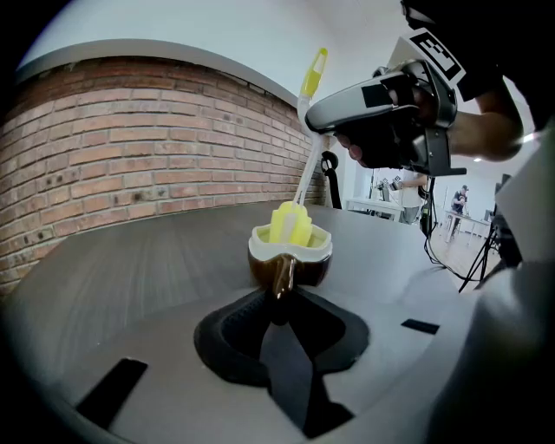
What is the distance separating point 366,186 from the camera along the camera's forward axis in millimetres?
2096

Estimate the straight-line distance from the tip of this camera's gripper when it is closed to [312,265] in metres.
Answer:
0.028

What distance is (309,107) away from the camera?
3.83 inches

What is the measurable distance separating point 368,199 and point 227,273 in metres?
1.828

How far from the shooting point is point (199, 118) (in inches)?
16.71

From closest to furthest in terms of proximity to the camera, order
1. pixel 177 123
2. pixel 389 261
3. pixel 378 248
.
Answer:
pixel 389 261 < pixel 378 248 < pixel 177 123

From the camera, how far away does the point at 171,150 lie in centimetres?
39.1

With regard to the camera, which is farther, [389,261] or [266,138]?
[266,138]

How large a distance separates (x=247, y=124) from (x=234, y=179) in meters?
0.314

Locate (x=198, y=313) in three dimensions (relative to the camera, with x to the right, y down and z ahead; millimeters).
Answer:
(-85, 99, 109)

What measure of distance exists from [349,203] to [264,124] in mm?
1177

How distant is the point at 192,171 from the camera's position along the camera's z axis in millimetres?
474

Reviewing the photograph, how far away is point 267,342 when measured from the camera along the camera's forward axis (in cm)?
9.4

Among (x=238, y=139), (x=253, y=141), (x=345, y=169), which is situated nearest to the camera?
(x=238, y=139)

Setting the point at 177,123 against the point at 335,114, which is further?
the point at 177,123

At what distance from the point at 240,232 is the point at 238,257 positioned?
0.109 meters

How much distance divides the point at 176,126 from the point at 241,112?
13.16 inches

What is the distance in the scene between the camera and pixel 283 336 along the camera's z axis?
10.1 centimetres

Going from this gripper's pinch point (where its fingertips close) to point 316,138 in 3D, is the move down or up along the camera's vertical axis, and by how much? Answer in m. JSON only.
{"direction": "up", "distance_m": 0.136}

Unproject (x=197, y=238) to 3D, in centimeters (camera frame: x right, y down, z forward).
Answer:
(-18.3, 3.9, 26.7)

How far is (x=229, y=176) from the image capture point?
1.983ft

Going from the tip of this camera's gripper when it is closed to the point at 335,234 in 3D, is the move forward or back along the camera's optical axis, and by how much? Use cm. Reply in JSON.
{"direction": "forward", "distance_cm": 21.1}

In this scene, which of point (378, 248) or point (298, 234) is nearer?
point (298, 234)

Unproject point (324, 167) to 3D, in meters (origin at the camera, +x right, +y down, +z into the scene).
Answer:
(0.401, -0.459, 1.047)

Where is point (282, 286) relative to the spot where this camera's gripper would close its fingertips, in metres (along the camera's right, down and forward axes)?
(-0.005, 0.000, -0.010)

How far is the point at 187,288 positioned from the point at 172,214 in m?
0.463

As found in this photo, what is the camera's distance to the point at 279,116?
0.727 m
